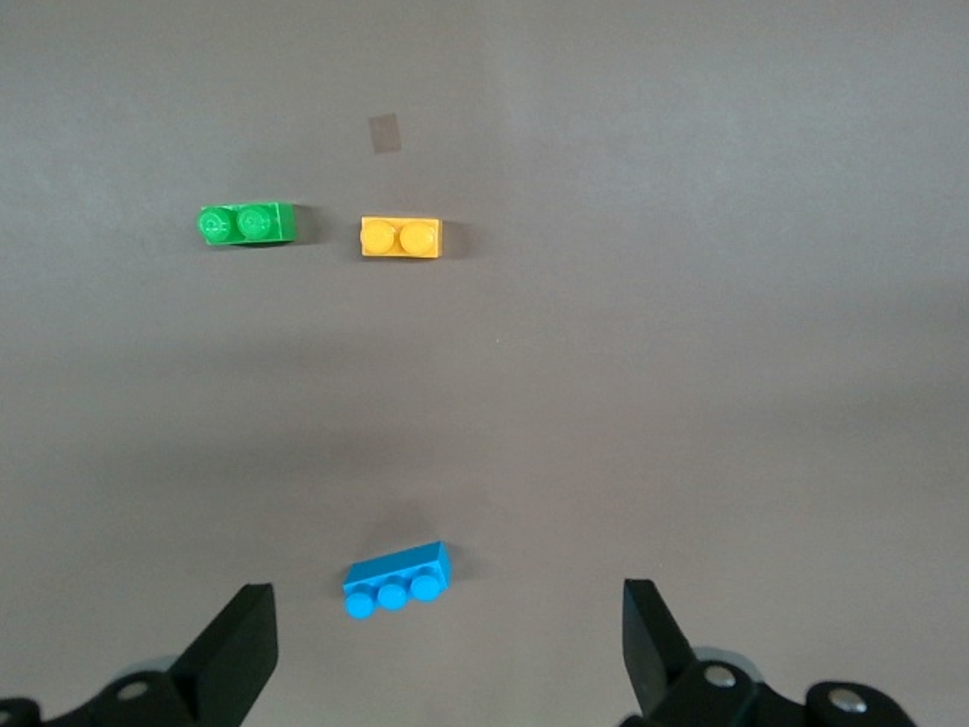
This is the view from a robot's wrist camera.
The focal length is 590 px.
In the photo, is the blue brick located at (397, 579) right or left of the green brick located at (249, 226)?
right
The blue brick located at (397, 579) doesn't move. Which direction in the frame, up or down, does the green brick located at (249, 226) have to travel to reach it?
down
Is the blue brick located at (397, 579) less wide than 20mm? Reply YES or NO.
NO
